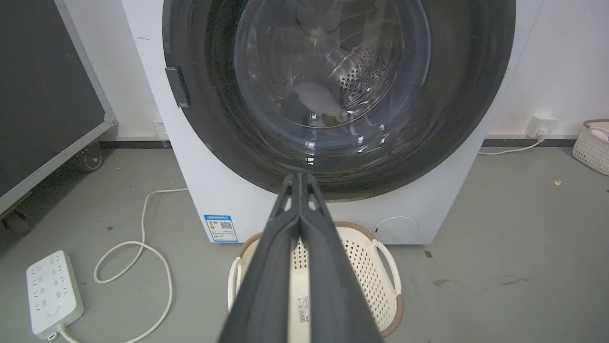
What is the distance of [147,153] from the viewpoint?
1104 millimetres

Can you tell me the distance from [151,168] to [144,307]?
63.5 centimetres

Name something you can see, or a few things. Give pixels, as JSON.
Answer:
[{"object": "dark wheeled panel", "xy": [43, 86]}]

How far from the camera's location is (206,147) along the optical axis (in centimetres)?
46.0

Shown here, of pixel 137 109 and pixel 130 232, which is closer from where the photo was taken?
pixel 130 232

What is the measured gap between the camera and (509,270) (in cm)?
58.9

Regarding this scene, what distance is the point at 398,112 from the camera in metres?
0.410

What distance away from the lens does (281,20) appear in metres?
0.356

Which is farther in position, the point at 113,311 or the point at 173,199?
the point at 173,199

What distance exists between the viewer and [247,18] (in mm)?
343

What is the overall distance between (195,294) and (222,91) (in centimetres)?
49.4

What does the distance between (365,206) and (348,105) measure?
0.784 ft

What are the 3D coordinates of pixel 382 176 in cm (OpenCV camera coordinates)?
(14.6, 2.0, 43.0)

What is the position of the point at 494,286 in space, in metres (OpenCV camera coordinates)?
(0.476, 0.300, 0.557)

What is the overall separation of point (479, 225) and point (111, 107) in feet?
4.965

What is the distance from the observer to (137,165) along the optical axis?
3.373 feet

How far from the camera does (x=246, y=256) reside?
0.486 meters

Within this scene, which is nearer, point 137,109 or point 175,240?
point 175,240
